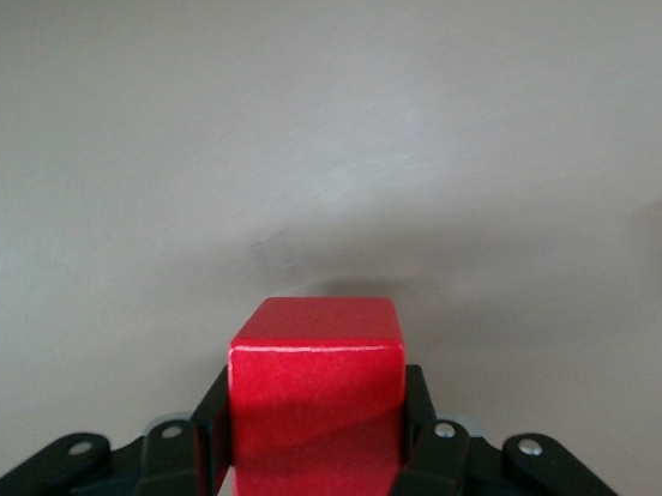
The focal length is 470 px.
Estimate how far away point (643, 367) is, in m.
0.234
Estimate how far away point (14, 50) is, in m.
0.235
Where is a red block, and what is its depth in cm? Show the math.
Location: (316, 363)
Endpoints: (229, 396), (403, 396)
Size in pixels = 403 - 229 = 174 px
True size ≈ 4.9 cm
Distance = focal length × true size / size in pixels = 470 × 4.9 / 174 = 13.2 cm
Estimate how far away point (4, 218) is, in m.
0.238
